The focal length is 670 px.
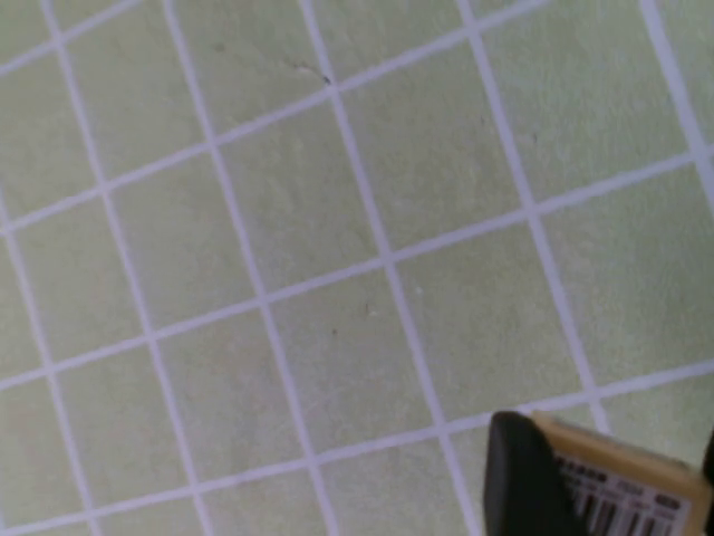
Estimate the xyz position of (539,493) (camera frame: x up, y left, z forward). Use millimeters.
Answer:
(-28, -24, 89)

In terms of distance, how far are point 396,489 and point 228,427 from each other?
0.057 meters

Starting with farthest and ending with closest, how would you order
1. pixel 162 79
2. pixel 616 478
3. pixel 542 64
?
pixel 162 79 > pixel 542 64 > pixel 616 478

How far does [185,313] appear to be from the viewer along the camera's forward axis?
0.722ft

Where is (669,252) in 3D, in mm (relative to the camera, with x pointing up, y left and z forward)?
(8, -81, 176)

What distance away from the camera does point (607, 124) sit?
0.591 feet

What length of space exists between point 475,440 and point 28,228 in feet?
0.550

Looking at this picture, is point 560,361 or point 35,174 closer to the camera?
point 560,361

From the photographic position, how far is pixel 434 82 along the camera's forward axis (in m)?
0.194

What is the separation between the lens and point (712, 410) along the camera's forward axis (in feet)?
0.574

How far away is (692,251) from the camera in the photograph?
175mm

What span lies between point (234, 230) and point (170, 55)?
61 mm

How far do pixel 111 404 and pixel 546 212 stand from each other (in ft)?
0.506

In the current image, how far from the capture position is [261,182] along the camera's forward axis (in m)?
0.210

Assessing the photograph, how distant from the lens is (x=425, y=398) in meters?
0.197

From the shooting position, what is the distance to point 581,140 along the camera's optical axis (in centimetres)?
18.2

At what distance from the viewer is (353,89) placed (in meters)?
0.201

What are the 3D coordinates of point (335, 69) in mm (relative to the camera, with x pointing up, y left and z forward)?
(63, 6, 203)

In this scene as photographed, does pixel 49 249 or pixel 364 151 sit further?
pixel 49 249

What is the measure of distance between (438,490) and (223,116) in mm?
131

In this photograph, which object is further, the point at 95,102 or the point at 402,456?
the point at 95,102

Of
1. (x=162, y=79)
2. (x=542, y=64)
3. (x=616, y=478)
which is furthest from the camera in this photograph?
(x=162, y=79)

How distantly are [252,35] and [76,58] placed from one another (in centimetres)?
6.5
